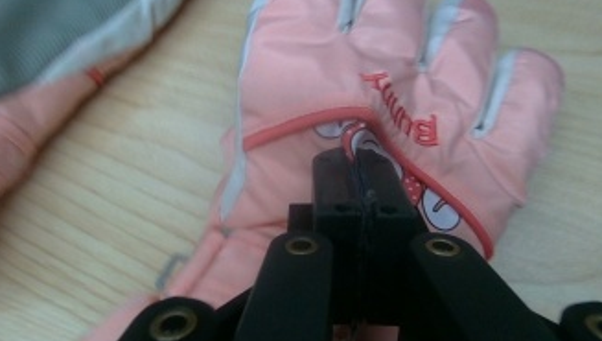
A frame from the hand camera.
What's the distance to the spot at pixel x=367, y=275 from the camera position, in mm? 80
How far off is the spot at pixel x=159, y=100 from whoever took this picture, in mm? 177
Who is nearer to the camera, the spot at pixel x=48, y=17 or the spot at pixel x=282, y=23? spot at pixel x=282, y=23
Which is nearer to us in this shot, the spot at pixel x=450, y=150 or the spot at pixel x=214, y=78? spot at pixel x=450, y=150
